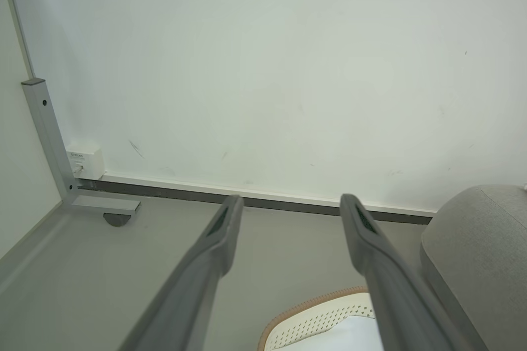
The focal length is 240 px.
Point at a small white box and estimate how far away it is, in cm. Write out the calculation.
Pixel: (85, 161)
Opposite edges: (83, 144), (88, 179)
Size in pixels = √((88 - 83)² + (179 - 144)²) = 35 px
Actual size ≈ 10.4 cm
Depth = focal length × actual size / size in pixels = 240 × 10.4 / 35 = 71.3 cm
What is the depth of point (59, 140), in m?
0.551
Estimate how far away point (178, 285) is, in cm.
6.7
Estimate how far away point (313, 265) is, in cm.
70.3
